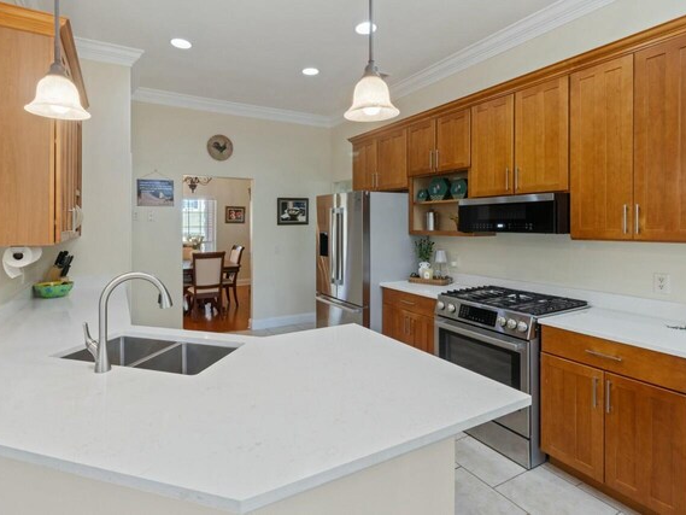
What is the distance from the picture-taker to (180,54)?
369 centimetres

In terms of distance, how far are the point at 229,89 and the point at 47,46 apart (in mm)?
2915

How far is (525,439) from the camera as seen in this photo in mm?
2491

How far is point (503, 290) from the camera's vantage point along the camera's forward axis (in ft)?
10.8

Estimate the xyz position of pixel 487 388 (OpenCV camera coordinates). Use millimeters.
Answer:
(452, 411, 1278)

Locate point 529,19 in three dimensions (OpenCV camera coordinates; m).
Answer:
(1.38, -1.76, 3.03)

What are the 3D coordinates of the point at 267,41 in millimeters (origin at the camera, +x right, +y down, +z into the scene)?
(-648, -1835, 3422)

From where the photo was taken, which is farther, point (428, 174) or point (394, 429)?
point (428, 174)

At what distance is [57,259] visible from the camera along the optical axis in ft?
10.5

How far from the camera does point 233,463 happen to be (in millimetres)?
851

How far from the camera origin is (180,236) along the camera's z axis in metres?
4.83

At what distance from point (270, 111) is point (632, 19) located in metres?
4.00

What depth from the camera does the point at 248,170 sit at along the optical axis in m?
5.41

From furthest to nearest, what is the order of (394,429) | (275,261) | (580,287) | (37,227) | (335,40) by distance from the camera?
(275,261) > (335,40) > (580,287) > (37,227) > (394,429)

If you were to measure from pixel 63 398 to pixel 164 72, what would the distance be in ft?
12.8

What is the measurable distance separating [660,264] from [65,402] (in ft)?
9.91

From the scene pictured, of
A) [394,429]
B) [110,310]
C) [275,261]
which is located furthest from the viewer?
[275,261]

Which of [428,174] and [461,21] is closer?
[461,21]

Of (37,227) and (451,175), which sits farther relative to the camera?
(451,175)

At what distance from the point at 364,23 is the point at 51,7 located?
230 centimetres

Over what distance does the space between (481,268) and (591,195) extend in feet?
4.20

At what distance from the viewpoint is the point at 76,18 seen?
3.03 m

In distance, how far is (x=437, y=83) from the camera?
4.03 meters
